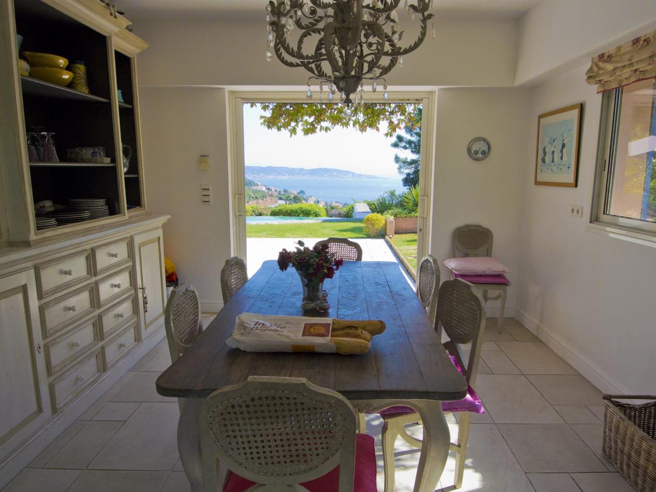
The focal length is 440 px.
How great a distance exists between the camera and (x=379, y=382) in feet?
4.66

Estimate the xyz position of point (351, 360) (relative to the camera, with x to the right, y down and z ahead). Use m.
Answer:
(0.08, 0.41, 1.58)

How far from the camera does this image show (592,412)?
2606mm

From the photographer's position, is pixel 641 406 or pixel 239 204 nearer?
pixel 641 406

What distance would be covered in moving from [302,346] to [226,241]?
287cm

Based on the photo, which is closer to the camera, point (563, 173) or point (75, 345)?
point (75, 345)

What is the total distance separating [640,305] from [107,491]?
2917 mm

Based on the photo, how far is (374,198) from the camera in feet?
14.8

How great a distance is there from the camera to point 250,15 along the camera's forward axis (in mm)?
3726

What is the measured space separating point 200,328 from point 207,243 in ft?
7.46

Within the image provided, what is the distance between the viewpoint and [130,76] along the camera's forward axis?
3.43m

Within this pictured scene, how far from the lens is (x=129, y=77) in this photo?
3.43m

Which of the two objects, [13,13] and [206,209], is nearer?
[13,13]

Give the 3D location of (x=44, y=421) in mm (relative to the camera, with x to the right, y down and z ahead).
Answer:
(-1468, 910, 2329)

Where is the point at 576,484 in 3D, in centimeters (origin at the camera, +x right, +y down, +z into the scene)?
(115, 110, 200)

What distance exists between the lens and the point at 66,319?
2.51 meters

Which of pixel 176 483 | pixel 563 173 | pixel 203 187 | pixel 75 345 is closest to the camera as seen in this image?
pixel 176 483

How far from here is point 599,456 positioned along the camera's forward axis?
2.20 meters

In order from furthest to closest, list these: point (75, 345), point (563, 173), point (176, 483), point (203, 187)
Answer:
point (203, 187) → point (563, 173) → point (75, 345) → point (176, 483)

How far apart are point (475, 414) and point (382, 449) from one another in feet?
2.16

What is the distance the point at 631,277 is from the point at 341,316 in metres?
1.81

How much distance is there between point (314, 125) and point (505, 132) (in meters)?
1.82

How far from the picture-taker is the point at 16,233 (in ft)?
7.35
